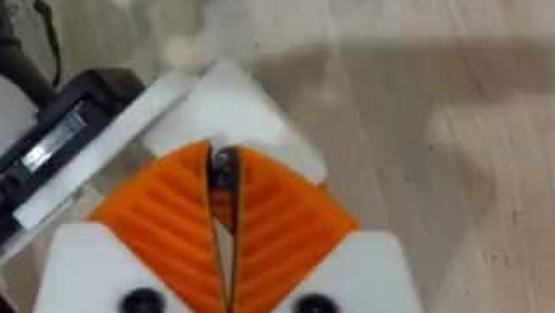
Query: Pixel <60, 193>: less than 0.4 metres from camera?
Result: yes
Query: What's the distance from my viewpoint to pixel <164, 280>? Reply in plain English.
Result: The camera is 0.152 metres from pixel <164, 280>.
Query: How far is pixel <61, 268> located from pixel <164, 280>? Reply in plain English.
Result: About 0.025 metres apart.
